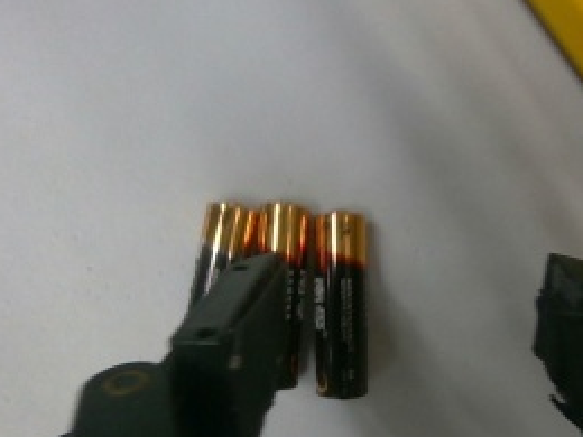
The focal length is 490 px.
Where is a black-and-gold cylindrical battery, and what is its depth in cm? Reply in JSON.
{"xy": [337, 225], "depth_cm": 13.2}
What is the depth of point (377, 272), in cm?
14.2
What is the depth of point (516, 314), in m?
0.144
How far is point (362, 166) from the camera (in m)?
0.144
